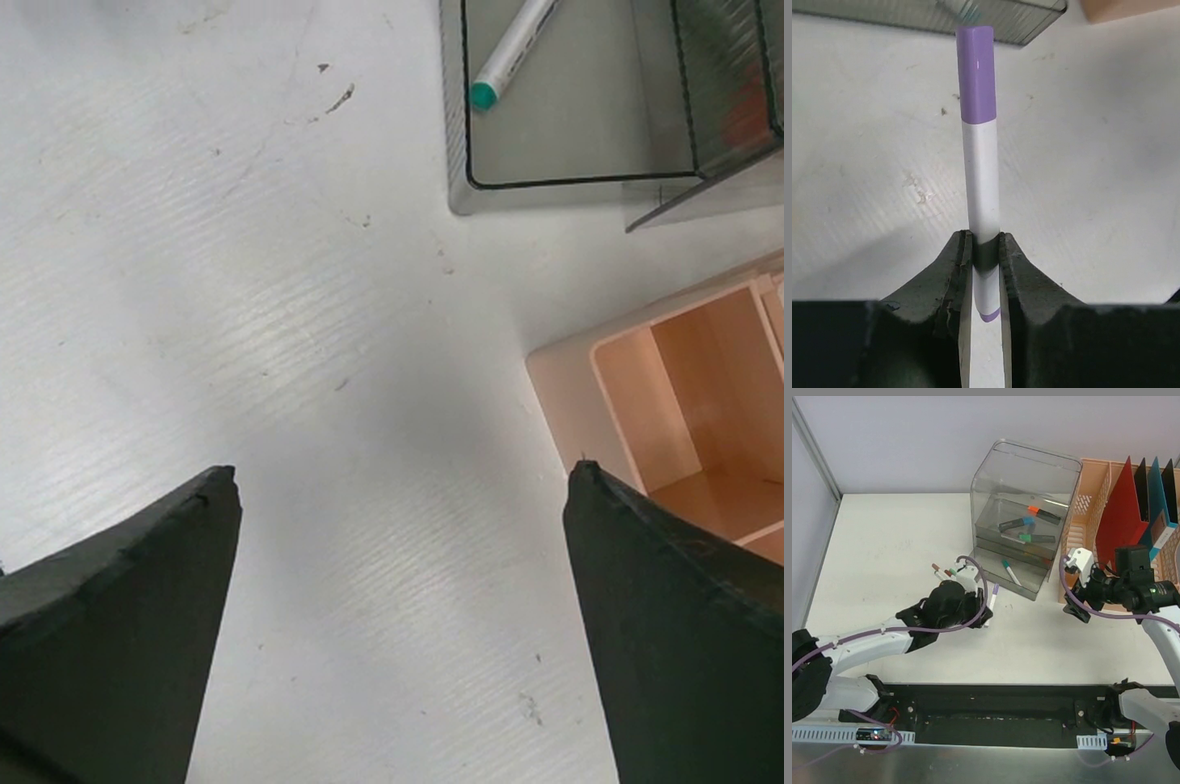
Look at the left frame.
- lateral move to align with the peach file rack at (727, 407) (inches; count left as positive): -5.2
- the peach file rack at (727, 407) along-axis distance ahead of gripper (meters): 0.098
